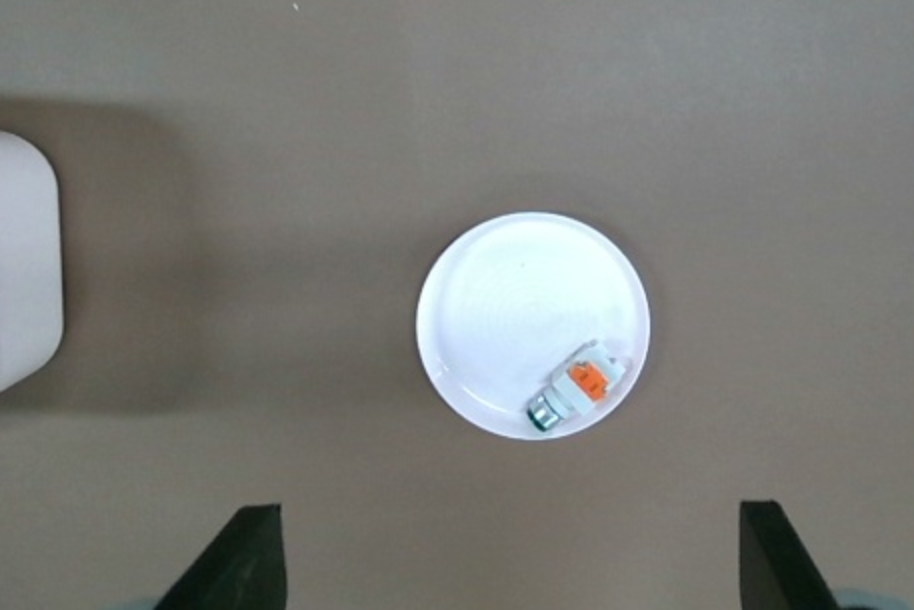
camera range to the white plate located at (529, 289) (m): 0.621
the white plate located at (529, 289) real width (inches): 7.3
